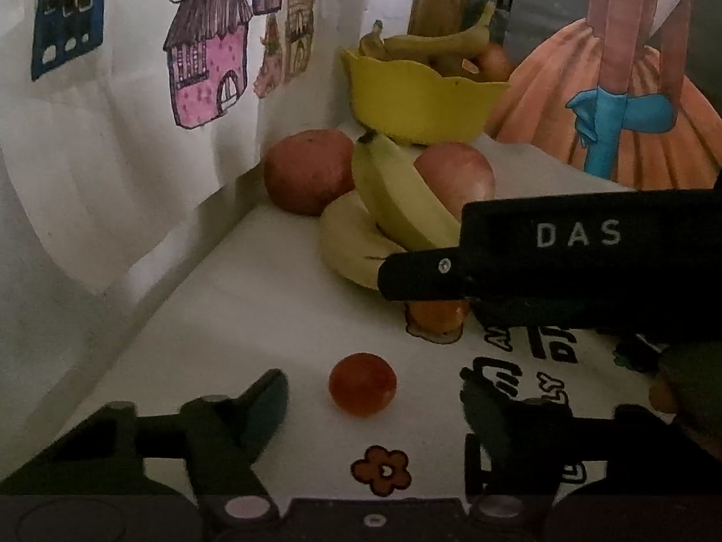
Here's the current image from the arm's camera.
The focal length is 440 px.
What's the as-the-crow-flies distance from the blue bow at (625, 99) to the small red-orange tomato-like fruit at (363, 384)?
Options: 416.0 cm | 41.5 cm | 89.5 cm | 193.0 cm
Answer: 89.5 cm
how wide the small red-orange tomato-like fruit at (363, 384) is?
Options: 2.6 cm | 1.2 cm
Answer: 2.6 cm
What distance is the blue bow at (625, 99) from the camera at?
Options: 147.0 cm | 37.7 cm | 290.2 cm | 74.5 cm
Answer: 74.5 cm
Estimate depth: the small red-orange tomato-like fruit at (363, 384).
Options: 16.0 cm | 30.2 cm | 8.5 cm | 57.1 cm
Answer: 16.0 cm
